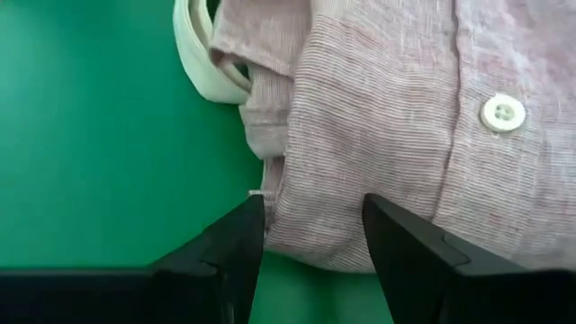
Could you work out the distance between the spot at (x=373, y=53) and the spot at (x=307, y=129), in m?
0.038 meters

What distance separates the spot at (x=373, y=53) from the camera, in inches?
4.2 inches

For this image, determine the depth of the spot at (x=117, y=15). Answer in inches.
8.0 inches

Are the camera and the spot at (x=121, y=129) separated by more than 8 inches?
no

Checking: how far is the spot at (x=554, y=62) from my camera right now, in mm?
116 millimeters

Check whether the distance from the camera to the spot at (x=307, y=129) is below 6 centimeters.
no

